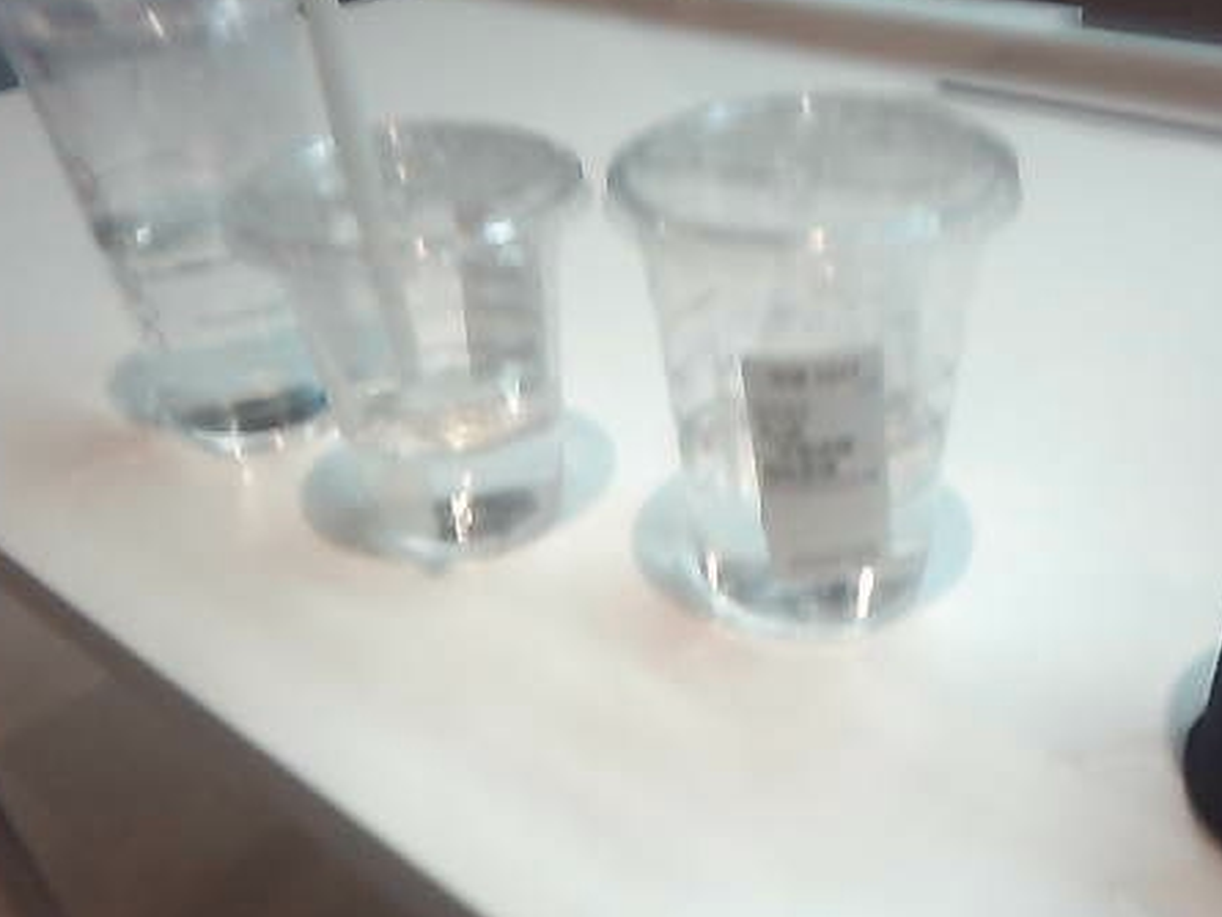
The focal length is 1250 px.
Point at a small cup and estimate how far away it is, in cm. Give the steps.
Location: (448, 407)
Endpoints: (380, 547), (410, 123)
Size in pixels = √((410 − 380)² + (547 − 123)²) = 425 px
True size ≈ 12.5 cm
Distance = focal length × true size / size in pixels = 1250 × 12.5 / 425 = 36.8 cm
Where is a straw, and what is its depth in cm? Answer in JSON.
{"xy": [363, 201], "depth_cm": 30.5}
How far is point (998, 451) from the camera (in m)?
0.409
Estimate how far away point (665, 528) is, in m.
0.382
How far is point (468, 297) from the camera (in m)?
0.326
